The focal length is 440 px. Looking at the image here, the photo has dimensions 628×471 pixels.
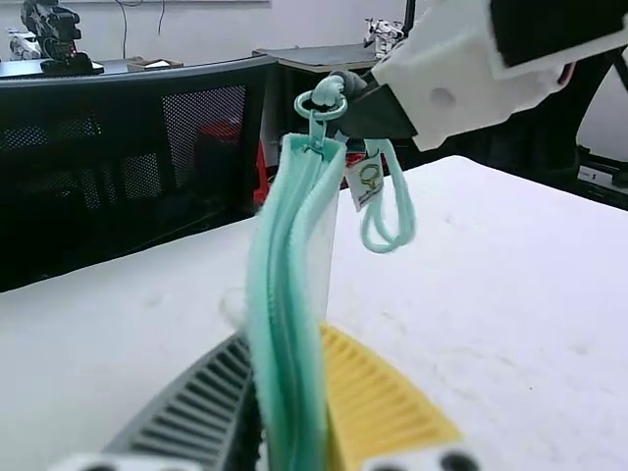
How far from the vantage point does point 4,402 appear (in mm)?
325

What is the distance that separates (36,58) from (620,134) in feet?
7.007

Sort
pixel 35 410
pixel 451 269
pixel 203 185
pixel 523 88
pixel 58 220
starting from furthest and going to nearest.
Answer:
pixel 203 185, pixel 58 220, pixel 451 269, pixel 35 410, pixel 523 88

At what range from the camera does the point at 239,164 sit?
27.39 inches

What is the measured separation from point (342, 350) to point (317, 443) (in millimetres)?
28

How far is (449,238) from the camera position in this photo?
0.532 m

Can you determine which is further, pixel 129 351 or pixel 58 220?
pixel 58 220

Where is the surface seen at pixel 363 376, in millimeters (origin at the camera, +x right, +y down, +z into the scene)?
(13, 36, 113)

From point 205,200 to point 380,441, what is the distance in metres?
0.645

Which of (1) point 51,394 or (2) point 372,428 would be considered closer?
(2) point 372,428

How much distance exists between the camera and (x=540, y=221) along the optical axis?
0.571 meters

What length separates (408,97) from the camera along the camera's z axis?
0.586 ft

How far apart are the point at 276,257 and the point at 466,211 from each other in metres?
0.518

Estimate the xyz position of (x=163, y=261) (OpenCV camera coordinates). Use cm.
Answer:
(-16.6, 3.0, 48.9)

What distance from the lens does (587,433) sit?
0.296m

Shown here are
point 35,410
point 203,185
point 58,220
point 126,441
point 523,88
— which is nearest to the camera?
point 126,441

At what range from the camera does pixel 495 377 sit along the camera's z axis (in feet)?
1.120

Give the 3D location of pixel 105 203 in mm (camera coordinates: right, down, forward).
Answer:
(-277, -41, 592)

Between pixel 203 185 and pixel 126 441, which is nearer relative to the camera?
pixel 126 441

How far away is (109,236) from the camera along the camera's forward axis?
0.625 m

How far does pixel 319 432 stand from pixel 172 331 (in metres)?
0.318

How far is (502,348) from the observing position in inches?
14.49

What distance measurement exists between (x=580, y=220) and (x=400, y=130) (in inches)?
19.25
